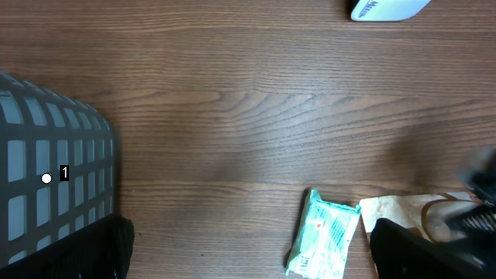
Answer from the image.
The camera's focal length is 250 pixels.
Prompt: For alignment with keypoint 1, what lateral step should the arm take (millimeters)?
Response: 146 mm left

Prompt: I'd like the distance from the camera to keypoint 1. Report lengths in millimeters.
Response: 181 mm

